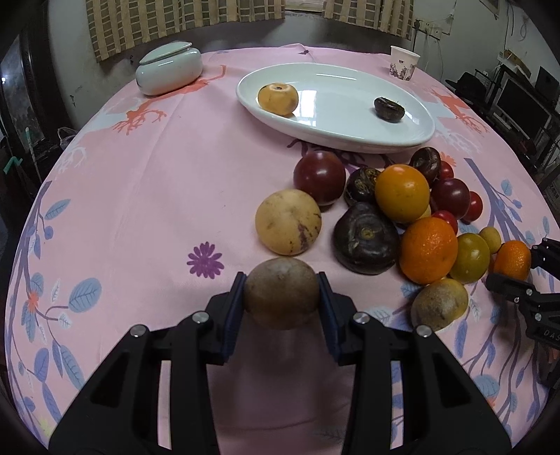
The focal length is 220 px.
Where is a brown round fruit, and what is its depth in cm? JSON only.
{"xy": [281, 292], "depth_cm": 9.6}
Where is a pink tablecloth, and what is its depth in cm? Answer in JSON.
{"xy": [140, 196], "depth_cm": 16.5}
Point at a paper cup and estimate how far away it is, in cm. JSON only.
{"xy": [403, 63], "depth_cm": 31.9}
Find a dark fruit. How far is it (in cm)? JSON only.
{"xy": [389, 109], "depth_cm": 21.9}
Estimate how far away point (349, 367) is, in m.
0.099
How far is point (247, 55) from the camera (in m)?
0.407
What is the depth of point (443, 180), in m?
0.145
